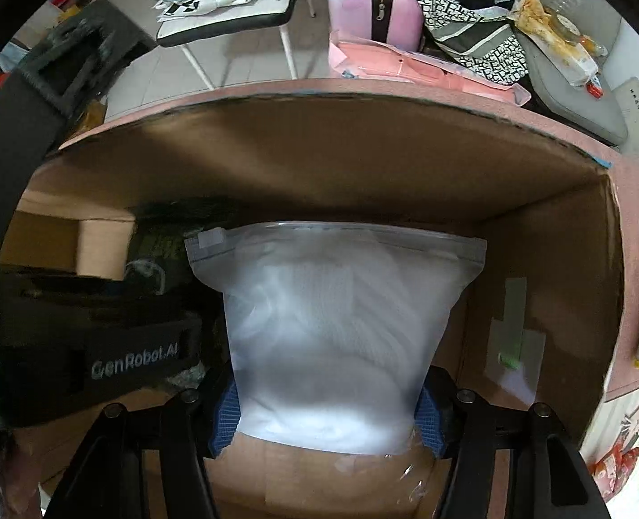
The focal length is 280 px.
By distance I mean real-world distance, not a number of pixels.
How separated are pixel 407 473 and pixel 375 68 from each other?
718 millimetres

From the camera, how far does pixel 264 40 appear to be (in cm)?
91.2

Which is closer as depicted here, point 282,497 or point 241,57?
point 282,497

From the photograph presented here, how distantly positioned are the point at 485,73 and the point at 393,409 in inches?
29.84

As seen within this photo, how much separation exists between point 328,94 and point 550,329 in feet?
0.34

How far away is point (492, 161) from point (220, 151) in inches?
3.07

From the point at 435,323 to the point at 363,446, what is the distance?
6.2 cm

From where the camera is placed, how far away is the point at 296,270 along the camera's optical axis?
0.323ft

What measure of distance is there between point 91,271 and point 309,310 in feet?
0.67

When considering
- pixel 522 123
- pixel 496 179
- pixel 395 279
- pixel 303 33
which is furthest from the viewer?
pixel 303 33

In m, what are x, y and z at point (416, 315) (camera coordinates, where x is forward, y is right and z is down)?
(0.093, 0.034, 0.020)

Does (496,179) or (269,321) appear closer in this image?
(496,179)

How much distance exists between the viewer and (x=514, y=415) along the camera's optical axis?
61 millimetres

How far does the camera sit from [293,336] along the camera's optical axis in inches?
3.80

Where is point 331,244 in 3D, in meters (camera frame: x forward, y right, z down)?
(0.100, 0.004, -0.005)

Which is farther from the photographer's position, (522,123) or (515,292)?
(515,292)

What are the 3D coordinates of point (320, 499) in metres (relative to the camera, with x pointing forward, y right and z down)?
(0.151, -0.001, 0.181)

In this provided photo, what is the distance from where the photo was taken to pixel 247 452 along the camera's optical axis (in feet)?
0.52

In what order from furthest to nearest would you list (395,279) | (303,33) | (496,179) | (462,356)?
(303,33), (462,356), (395,279), (496,179)

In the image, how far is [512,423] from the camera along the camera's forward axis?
5.9 cm

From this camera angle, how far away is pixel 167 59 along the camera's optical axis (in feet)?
3.21

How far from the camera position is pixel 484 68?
47.1 centimetres

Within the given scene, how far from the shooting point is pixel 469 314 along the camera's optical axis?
142 mm
